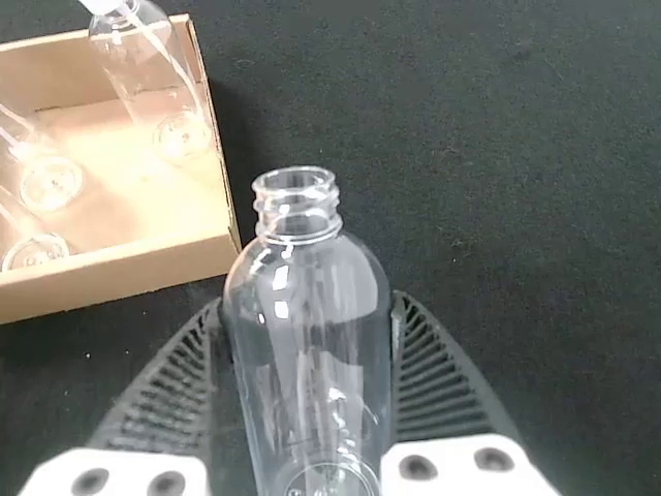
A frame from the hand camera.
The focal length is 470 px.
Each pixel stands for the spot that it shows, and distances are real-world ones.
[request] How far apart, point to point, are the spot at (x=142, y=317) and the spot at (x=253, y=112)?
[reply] roughly 15.1 centimeters
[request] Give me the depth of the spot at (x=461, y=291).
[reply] roughly 26.2 centimeters
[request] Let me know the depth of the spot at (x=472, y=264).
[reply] roughly 26.9 centimeters
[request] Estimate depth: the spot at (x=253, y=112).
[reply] roughly 31.6 centimeters
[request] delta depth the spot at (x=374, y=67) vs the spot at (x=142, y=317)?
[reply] roughly 6.7 centimeters
